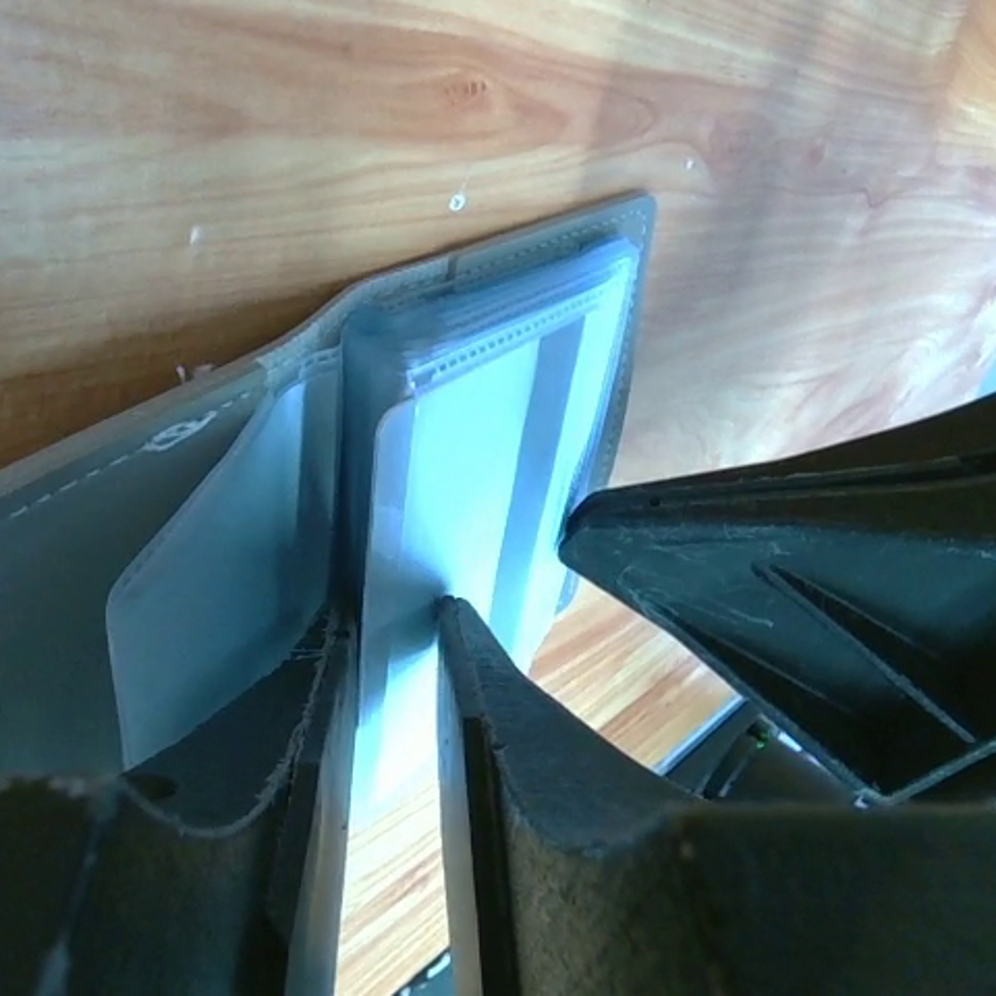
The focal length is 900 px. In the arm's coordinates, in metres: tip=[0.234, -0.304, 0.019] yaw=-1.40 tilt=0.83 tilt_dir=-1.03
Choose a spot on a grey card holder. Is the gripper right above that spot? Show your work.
Grey card holder: at (42, 627)
Spot straight below the gripper: (395, 612)
Offset right in the image ≈ -0.053 m
Offset up in the image ≈ 0.026 m
Image right, in the arm's axes = (cos(yaw), sin(yaw)) = (cos(-1.40), sin(-1.40)) = (0.170, -0.985)
Image up, in the arm's axes = (-sin(yaw), cos(yaw)) = (0.985, 0.170)
Move = offset right × image right + offset up × image up = -0.053 × (0.170, -0.985) + 0.026 × (0.985, 0.170) = (0.017, 0.057) m
New position = tip + move = (0.234, -0.304) + (0.017, 0.057) = (0.251, -0.247) m
Distance to move = √(0.017² + 0.057²) = 0.059 m
Lined up (within 0.02 m)? 0.059 ≥ 0.02, so no
